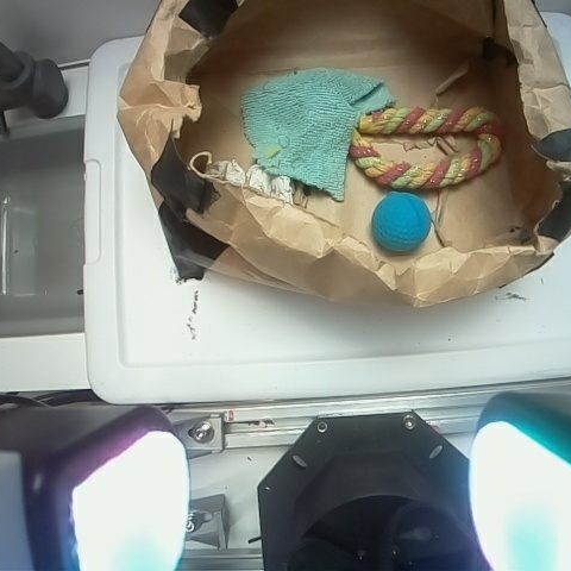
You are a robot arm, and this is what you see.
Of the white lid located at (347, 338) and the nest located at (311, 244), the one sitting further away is the white lid.
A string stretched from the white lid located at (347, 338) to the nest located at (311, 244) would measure 4 inches.
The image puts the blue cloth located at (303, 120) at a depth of 11 inches.
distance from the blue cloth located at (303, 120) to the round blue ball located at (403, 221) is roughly 4 inches
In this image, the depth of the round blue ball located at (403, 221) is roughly 10 inches.
